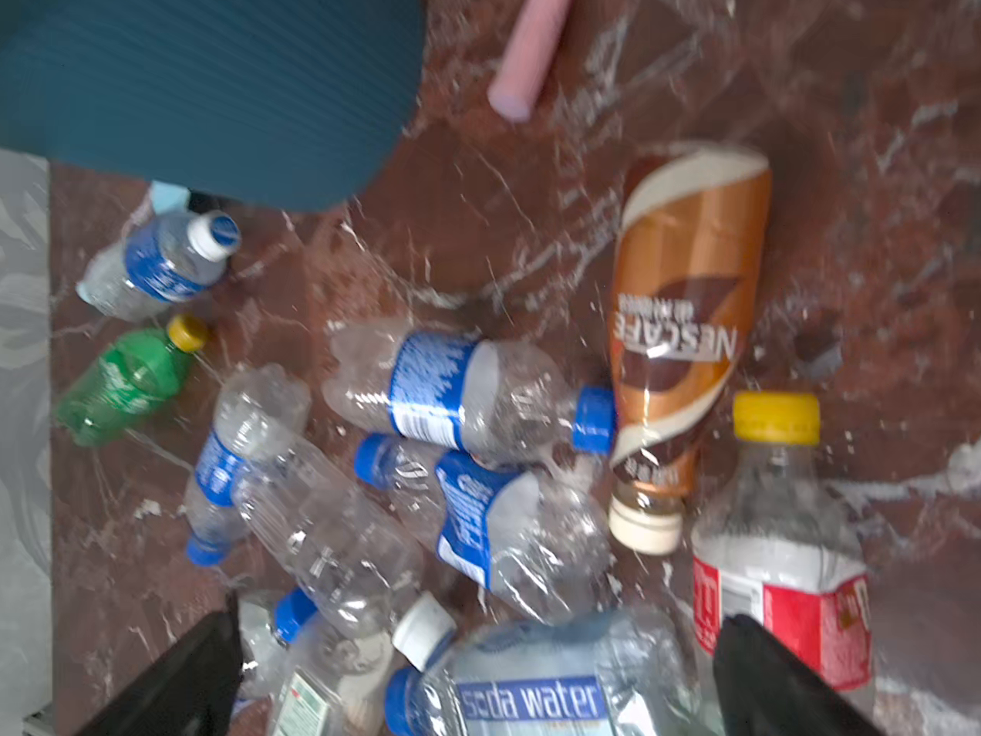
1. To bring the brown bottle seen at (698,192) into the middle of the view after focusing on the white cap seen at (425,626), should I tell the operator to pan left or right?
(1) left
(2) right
(2) right
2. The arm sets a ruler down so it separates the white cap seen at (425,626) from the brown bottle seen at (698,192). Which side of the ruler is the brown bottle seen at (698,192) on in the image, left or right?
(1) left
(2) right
(2) right
